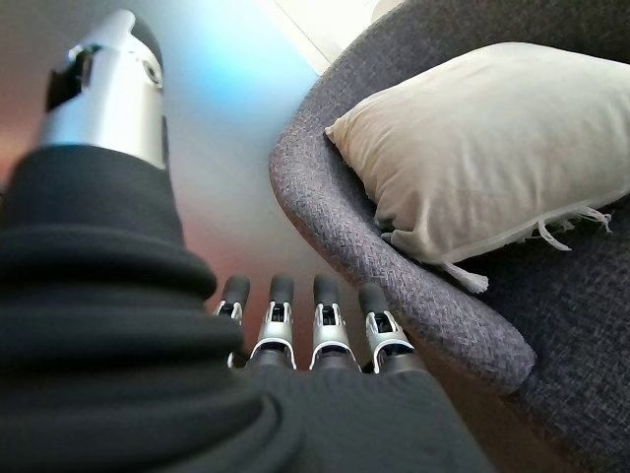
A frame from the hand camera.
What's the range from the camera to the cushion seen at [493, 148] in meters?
approximately 0.373 m
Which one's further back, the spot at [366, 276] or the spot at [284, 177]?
the spot at [284, 177]
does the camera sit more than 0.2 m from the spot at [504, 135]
yes
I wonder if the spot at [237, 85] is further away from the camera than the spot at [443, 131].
yes
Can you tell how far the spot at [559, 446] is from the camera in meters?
approximately 0.309 m
